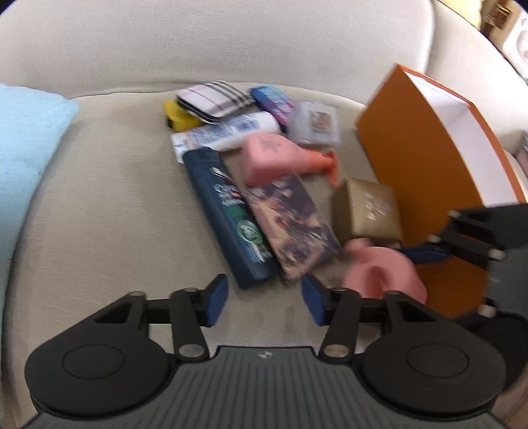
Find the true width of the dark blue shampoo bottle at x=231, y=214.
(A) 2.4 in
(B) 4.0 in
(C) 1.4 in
C
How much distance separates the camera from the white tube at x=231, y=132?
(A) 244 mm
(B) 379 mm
A
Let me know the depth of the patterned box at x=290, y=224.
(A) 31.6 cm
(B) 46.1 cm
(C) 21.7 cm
C
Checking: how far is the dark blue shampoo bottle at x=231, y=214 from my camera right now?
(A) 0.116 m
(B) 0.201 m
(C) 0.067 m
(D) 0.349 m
B
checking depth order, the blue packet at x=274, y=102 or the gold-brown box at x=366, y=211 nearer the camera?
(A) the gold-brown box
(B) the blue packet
A
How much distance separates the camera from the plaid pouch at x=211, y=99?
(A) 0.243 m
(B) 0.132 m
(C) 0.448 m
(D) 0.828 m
A
